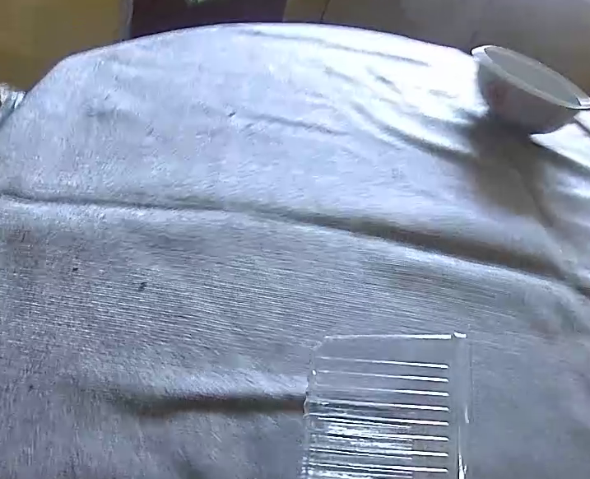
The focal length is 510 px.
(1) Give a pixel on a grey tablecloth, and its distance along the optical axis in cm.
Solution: (x=127, y=300), 21.2 cm
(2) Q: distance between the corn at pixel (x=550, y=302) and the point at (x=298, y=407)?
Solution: Not found
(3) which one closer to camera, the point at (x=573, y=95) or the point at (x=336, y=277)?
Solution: The point at (x=336, y=277)
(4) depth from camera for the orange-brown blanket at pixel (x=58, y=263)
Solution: Not in view
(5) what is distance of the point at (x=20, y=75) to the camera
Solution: Approximately 43.6 cm
